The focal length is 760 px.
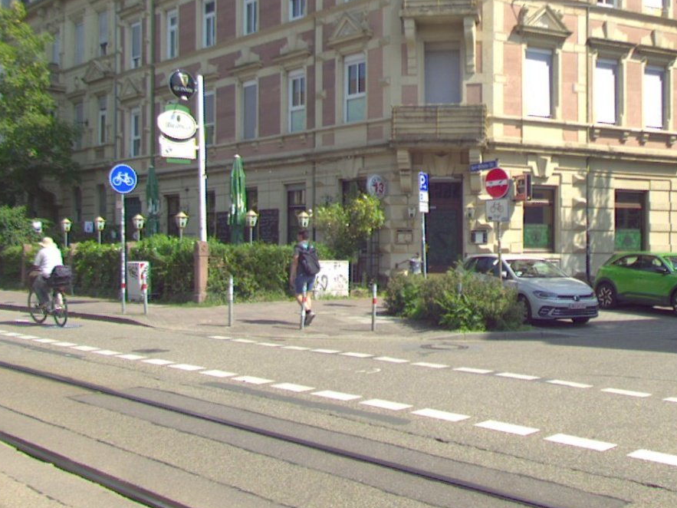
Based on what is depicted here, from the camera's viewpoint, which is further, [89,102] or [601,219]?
[89,102]

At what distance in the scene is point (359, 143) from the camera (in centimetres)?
2301

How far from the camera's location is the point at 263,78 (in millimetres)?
26765

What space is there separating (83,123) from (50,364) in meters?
28.5

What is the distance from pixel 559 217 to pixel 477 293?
30.1 ft

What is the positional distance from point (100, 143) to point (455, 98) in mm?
19839

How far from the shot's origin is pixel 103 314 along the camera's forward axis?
17706 mm

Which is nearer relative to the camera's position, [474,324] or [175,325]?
[474,324]

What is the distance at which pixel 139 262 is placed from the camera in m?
20.1

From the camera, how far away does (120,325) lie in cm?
1615

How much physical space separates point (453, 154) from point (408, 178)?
147cm

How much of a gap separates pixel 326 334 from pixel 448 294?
235cm

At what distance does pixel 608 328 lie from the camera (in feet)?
50.6

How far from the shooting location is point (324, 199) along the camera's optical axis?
78.0ft

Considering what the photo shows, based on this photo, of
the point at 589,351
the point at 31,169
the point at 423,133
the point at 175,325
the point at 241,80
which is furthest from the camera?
the point at 31,169

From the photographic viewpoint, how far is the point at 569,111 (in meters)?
22.4

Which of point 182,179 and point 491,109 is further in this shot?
point 182,179

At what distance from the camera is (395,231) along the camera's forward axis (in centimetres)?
2212

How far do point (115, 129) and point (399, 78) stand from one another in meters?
17.0

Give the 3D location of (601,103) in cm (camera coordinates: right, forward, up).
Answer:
(824, 2320, 459)

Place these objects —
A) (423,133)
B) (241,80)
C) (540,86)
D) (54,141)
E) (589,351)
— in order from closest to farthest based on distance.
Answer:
1. (589,351)
2. (423,133)
3. (540,86)
4. (241,80)
5. (54,141)

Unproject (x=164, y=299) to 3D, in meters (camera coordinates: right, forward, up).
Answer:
(-4.39, 20.01, -1.12)

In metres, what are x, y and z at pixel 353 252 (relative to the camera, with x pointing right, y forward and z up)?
(0.46, 21.59, 0.05)
